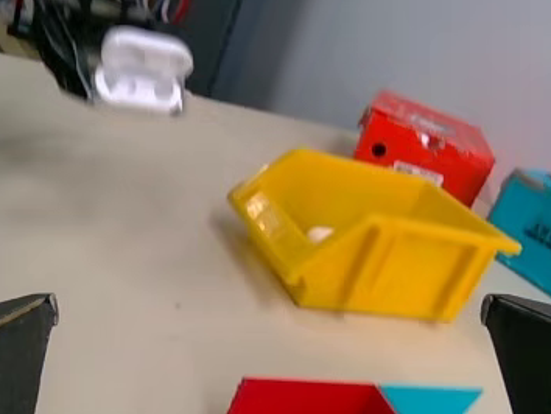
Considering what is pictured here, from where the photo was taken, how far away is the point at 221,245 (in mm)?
460

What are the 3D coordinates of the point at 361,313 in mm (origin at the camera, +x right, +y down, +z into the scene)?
(61, 76, 438)

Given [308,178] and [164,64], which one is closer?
[164,64]

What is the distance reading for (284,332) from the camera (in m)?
0.380

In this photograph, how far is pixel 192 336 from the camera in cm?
33.6

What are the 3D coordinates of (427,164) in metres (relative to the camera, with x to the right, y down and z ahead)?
(0.181, -0.050, 0.757)

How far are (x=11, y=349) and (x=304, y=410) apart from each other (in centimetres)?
22.0

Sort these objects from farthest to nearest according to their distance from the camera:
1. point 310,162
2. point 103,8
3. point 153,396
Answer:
point 310,162
point 103,8
point 153,396

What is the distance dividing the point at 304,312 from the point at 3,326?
346mm

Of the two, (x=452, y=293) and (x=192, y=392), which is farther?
(x=452, y=293)

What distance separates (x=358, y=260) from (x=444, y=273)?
80mm

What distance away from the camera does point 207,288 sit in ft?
1.295

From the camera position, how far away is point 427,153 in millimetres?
754

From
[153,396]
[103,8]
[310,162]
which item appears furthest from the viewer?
[310,162]

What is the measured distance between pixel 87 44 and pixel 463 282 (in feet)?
0.987

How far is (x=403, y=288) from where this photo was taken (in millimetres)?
439

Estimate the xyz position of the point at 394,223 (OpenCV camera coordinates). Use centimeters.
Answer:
(7.6, 1.1, 40.0)

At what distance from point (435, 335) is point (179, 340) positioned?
211 millimetres

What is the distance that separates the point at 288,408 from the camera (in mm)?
275

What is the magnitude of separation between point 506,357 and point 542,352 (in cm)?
1.0

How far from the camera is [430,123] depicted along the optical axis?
0.810m

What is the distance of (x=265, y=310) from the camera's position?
396 millimetres
